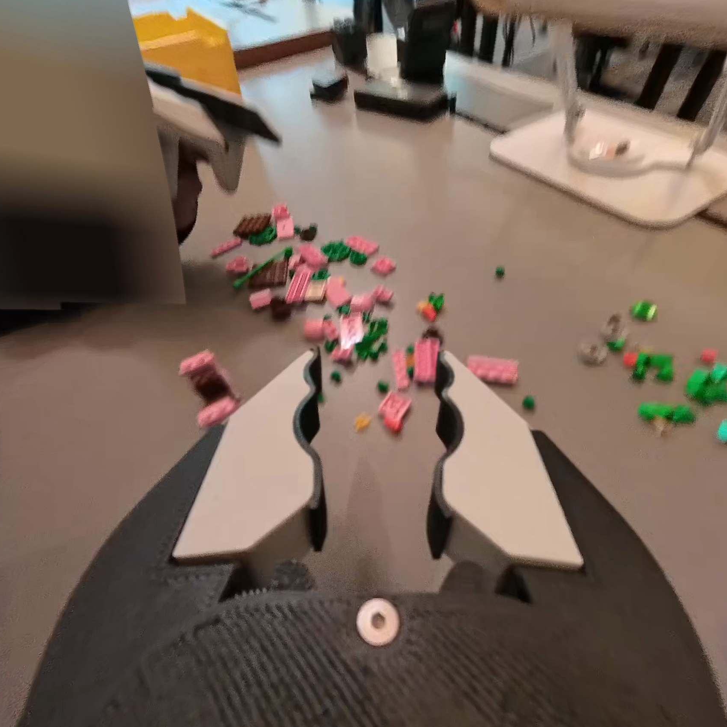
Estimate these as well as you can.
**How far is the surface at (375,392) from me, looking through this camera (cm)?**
23.1 centimetres.

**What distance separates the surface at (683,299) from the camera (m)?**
0.249 metres.

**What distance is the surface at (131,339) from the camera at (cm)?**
28.8 centimetres.

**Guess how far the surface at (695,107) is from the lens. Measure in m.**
1.415 metres.

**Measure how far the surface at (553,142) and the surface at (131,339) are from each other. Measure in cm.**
49.3 centimetres.

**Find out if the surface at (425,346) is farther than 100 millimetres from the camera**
Yep.

